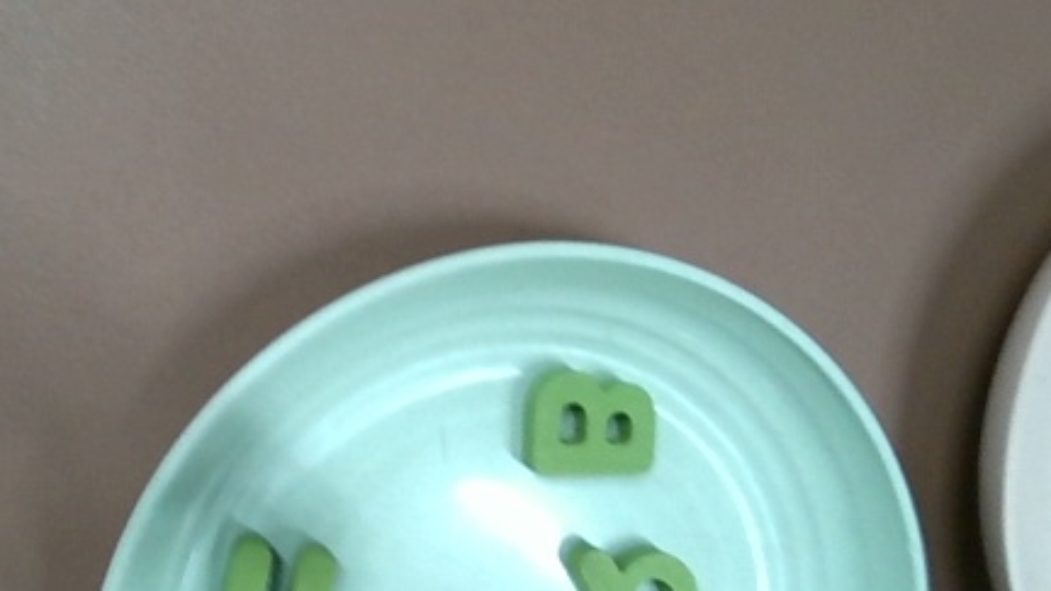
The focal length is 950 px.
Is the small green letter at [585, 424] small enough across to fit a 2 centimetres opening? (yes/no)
no
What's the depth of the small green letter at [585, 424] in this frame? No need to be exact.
roughly 22 centimetres
